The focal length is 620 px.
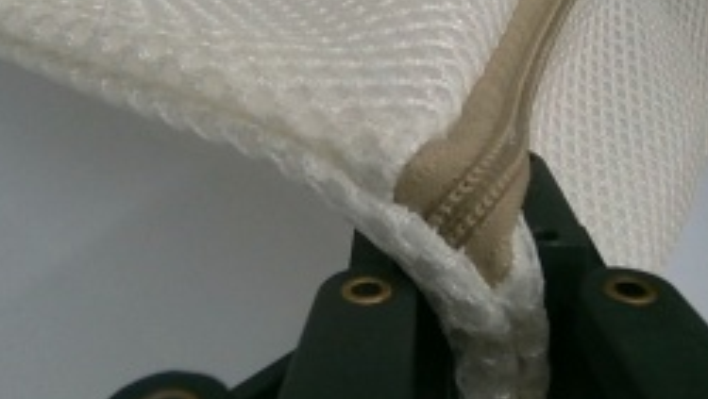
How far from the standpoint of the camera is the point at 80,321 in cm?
11.7

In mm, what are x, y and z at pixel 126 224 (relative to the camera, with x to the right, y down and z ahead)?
(-46, 5, 128)

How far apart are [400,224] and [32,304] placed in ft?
0.252

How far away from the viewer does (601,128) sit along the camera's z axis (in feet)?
0.451

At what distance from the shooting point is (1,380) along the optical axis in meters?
0.109

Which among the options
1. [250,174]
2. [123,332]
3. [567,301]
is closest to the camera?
[567,301]

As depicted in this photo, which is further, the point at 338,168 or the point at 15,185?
the point at 15,185

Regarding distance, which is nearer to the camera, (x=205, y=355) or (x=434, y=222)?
(x=434, y=222)

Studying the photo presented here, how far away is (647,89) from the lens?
0.157 meters

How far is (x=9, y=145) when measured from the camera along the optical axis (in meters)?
0.129

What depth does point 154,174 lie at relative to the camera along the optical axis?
135 millimetres

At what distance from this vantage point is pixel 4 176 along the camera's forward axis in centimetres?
12.6

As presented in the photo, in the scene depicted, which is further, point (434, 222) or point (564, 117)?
point (564, 117)

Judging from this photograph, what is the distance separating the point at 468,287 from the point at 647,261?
0.084 m

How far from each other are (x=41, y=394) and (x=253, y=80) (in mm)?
68

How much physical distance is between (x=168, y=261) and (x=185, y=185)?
0.018 m

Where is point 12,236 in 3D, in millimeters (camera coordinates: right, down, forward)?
(-64, 7, 120)

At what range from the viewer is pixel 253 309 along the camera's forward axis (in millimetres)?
127

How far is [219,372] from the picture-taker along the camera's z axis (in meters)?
0.119

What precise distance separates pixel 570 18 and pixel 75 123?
0.382ft

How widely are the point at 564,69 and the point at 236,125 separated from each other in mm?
86

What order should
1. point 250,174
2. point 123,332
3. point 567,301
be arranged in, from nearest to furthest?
point 567,301 → point 123,332 → point 250,174

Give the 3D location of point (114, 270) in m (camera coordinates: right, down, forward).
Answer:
(-0.046, 0.013, 0.123)
